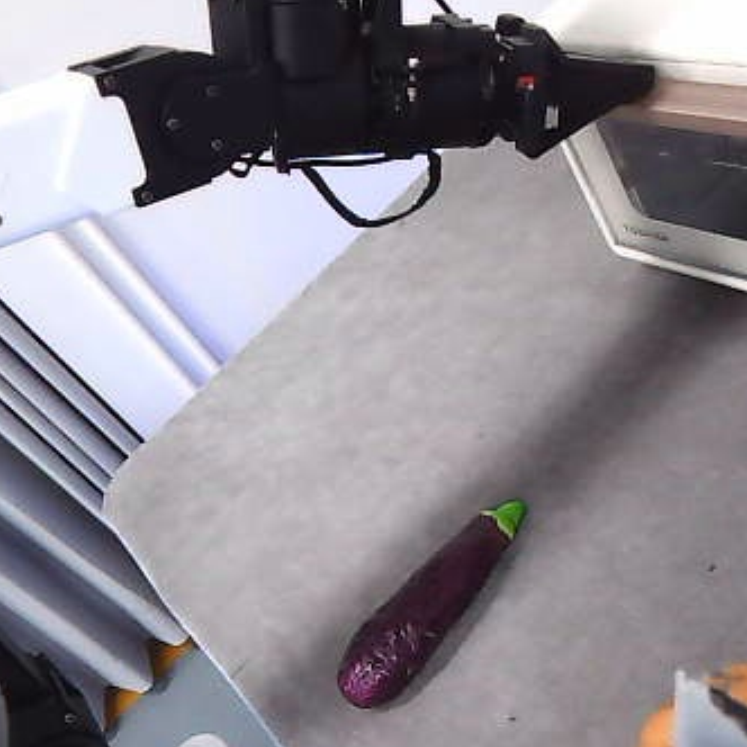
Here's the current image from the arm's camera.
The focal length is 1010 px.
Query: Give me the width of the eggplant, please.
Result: 41 millimetres
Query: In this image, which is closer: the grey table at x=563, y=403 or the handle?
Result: the handle
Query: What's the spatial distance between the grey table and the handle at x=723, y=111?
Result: 245 millimetres
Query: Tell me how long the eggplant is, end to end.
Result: 167 millimetres
